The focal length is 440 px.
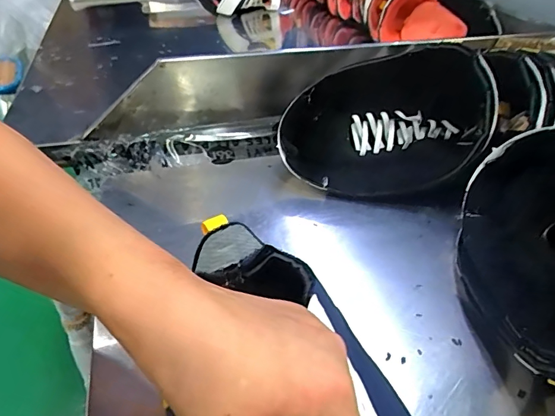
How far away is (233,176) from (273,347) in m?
0.359

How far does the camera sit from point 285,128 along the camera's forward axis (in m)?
0.497

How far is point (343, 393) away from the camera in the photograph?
0.573ft

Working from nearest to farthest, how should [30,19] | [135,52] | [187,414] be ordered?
1. [187,414]
2. [135,52]
3. [30,19]

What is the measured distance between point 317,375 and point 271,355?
20 millimetres

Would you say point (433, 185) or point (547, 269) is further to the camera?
point (433, 185)

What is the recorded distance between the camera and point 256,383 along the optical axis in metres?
0.170

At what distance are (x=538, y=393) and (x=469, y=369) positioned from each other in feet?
0.152

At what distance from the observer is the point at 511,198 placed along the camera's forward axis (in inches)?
15.57

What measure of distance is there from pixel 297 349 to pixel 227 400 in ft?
0.115

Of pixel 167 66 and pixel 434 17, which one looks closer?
pixel 167 66

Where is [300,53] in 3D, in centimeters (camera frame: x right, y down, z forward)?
(2.8, -18.8, 53.1)

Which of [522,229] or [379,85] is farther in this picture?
[379,85]

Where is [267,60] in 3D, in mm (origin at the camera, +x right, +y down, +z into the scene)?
(-13, -182, 539)

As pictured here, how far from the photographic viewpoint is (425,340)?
1.080 feet

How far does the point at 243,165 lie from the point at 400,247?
21.4 centimetres

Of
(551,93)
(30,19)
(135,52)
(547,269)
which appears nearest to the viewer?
(547,269)

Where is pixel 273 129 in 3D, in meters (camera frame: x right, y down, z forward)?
(-0.005, -0.105, 0.585)

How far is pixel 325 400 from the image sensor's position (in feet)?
0.563

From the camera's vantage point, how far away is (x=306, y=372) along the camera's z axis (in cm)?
17.6

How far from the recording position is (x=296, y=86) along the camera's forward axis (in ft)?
1.944

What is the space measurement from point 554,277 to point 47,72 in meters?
0.831

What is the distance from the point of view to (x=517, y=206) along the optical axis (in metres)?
0.390
